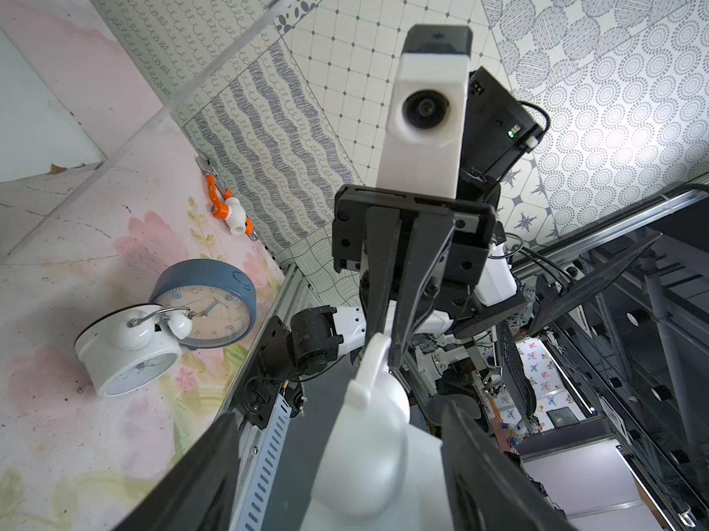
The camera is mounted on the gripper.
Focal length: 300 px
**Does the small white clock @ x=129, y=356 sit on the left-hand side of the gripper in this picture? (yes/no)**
yes

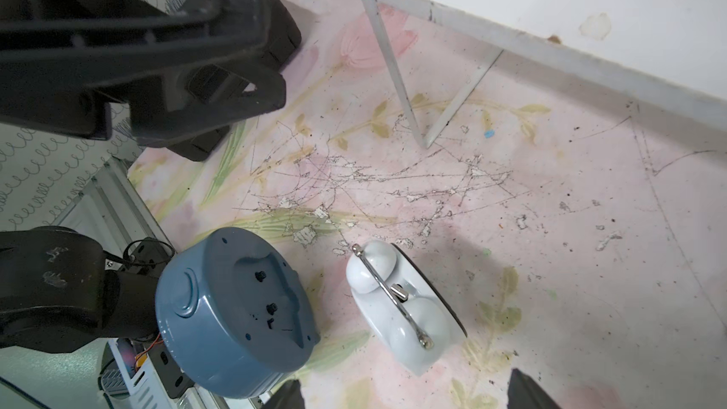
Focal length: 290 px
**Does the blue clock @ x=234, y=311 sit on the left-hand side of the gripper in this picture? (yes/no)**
yes

